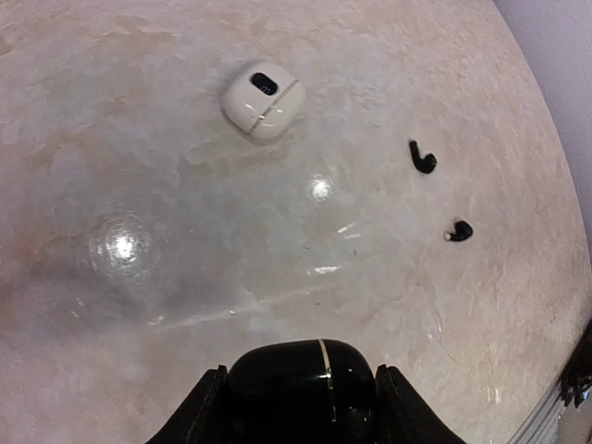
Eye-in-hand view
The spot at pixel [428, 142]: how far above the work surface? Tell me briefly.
It's 0.0 cm up.
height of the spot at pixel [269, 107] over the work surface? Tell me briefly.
It's 2.3 cm up.
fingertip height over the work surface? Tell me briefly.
I'd estimate 9.6 cm.
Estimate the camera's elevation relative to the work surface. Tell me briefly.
The camera is at 18.9 cm.
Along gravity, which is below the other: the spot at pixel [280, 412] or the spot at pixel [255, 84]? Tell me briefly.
The spot at pixel [255, 84] is lower.
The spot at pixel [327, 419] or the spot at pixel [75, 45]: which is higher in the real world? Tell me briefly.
The spot at pixel [327, 419] is higher.
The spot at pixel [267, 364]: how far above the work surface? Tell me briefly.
Its height is 10.5 cm.
